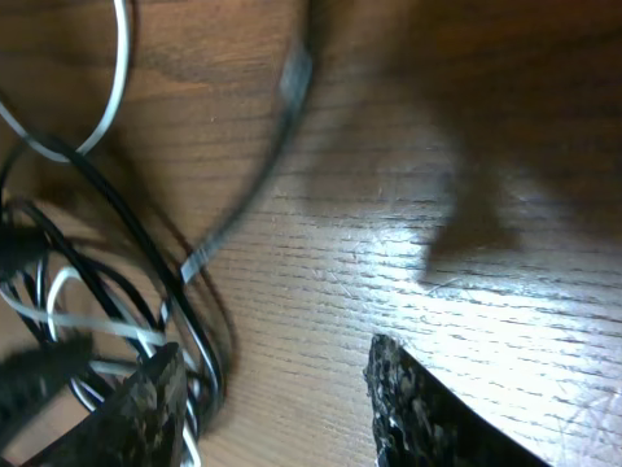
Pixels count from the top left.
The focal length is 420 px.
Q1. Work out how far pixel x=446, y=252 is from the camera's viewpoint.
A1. 104 millimetres.

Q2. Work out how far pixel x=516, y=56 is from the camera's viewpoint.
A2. 81 millimetres.

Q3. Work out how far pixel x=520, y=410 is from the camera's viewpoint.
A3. 114 millimetres.

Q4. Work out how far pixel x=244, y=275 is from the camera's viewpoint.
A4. 139 millimetres.

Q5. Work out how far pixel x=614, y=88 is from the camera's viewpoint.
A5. 77 millimetres.

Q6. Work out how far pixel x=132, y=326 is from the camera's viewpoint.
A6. 178 millimetres.

